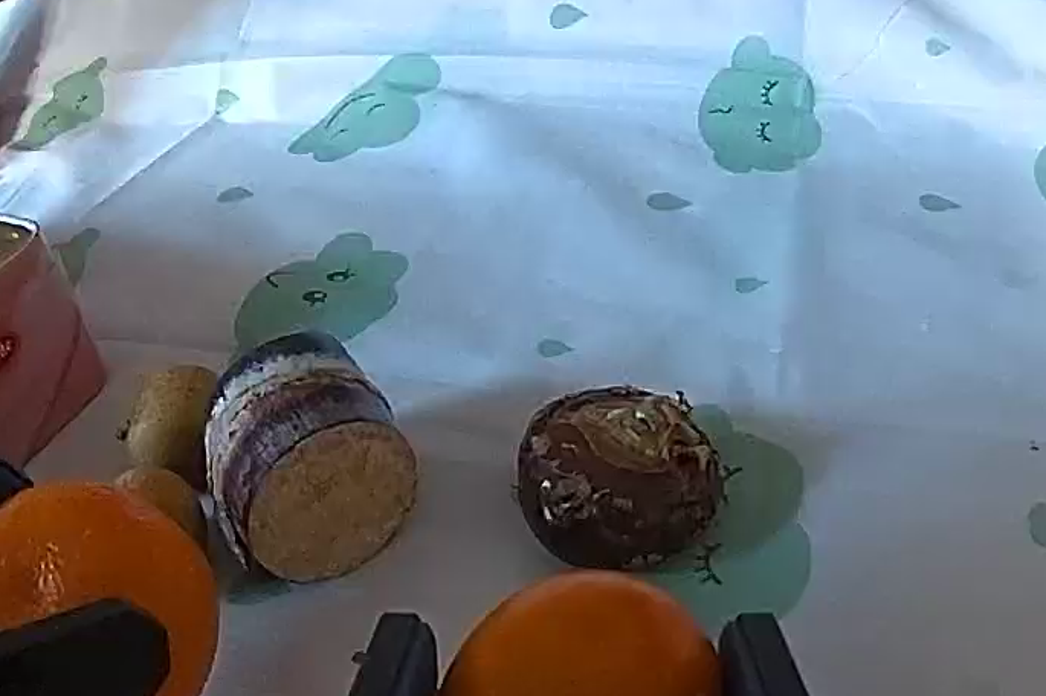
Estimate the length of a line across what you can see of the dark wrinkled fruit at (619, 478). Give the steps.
Actual size ≈ 3.9 cm
Edges: (516, 478), (723, 478)
Apparent size = 723 - 516 = 207 px
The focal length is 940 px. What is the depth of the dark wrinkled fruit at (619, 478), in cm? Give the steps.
Distance = focal length * actual size / apparent size = 940 * 3.9 / 207 = 17.7 cm
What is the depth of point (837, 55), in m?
0.316
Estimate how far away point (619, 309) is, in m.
0.243
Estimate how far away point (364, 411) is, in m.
0.172
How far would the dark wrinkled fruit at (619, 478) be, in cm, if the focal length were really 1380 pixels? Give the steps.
Distance = focal length * actual size / apparent size = 1380 * 3.9 / 207 = 26.0 cm
